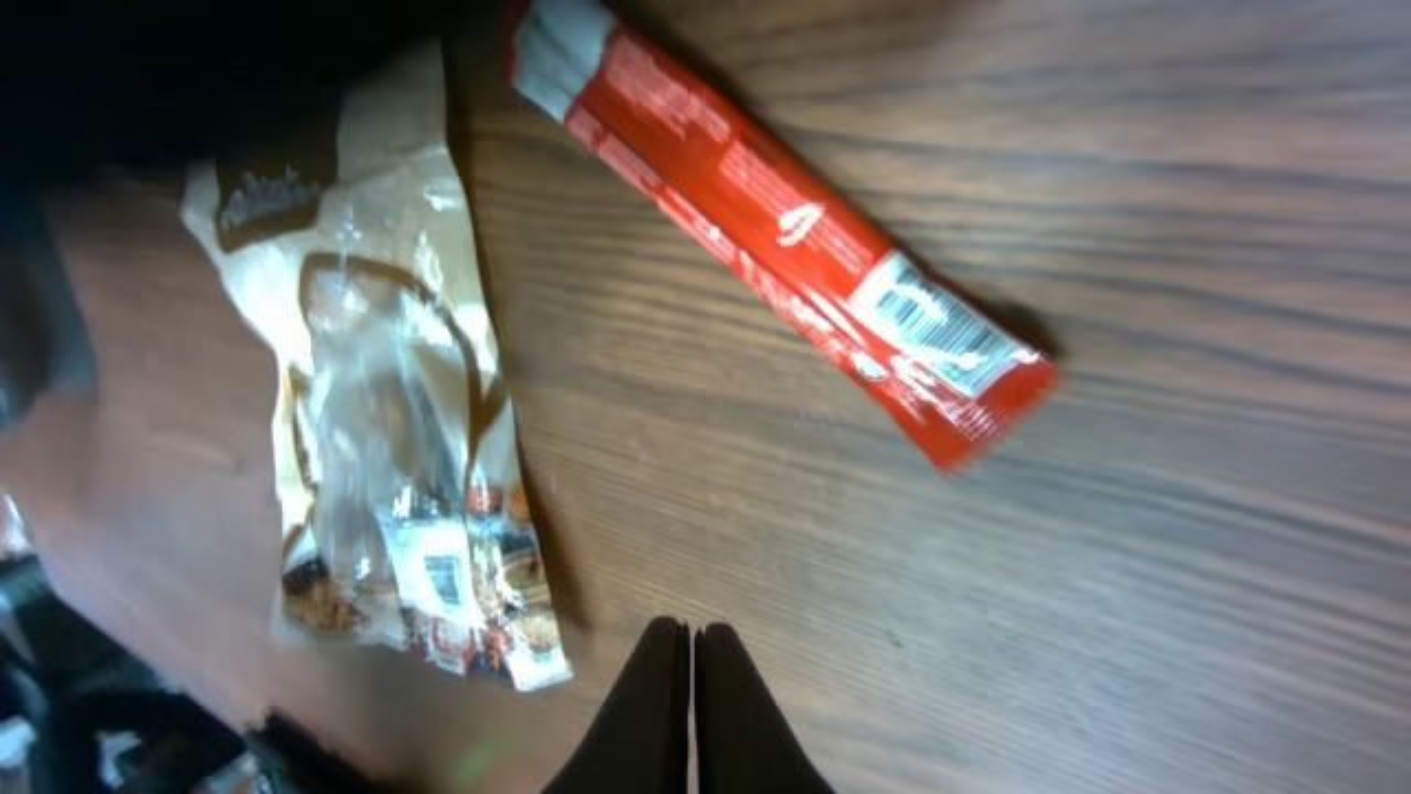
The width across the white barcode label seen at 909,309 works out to 14 millimeters.
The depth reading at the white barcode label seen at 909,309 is 152 millimeters.
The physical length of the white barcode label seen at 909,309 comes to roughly 34 millimeters.
